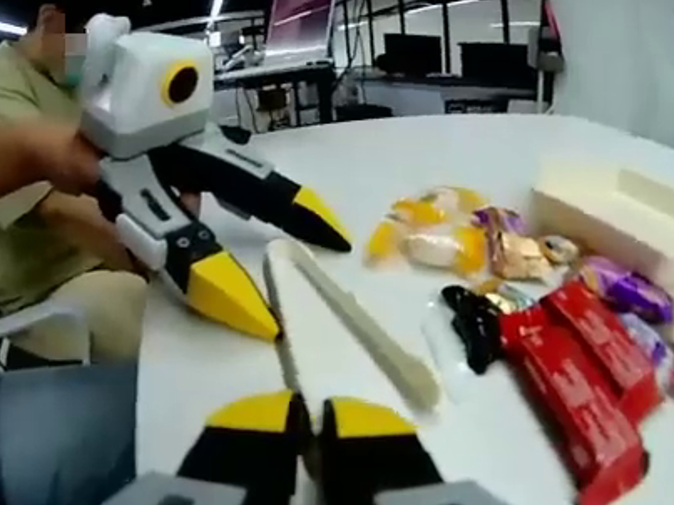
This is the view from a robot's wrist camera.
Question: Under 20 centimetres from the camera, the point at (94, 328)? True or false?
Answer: False.

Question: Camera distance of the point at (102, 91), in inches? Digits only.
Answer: 5.7

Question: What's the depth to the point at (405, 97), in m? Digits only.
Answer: 2.290

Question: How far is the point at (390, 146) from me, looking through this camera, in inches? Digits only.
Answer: 19.1

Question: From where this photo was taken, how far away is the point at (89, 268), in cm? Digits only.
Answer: 58.6

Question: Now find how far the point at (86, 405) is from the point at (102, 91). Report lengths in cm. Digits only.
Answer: 24.4

